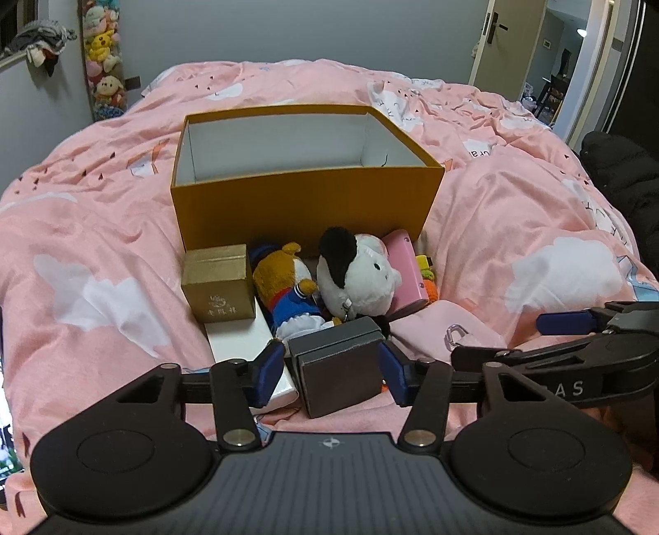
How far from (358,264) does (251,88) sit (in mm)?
545

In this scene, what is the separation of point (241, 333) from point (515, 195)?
0.366 metres

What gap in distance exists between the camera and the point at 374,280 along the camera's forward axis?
275mm

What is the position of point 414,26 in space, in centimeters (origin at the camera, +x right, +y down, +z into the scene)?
(59.8, -177.4, 159.8)

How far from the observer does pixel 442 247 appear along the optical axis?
37.8cm

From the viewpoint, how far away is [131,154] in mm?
437

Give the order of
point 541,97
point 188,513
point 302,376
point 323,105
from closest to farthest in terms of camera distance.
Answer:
point 188,513 → point 302,376 → point 323,105 → point 541,97

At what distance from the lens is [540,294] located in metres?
0.261

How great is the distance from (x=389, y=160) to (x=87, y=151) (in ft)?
1.819

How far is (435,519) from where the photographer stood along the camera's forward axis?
3.7 centimetres

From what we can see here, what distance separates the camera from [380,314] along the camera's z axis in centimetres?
29.5

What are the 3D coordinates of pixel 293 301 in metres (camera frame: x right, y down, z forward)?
(-0.034, 0.024, 0.278)

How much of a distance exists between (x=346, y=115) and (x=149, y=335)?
0.438 m

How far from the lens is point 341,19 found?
1530 millimetres

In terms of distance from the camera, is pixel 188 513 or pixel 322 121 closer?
pixel 188 513

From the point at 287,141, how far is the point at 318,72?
0.317 meters

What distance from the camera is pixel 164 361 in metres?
0.210

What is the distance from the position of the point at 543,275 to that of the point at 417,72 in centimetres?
227.2

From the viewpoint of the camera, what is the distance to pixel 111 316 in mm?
213

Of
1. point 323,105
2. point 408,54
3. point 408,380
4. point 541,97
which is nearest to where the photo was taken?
point 408,380

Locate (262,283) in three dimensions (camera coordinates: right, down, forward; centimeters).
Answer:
(-6.7, 0.8, 29.7)

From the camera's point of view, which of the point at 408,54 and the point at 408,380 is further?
the point at 408,54
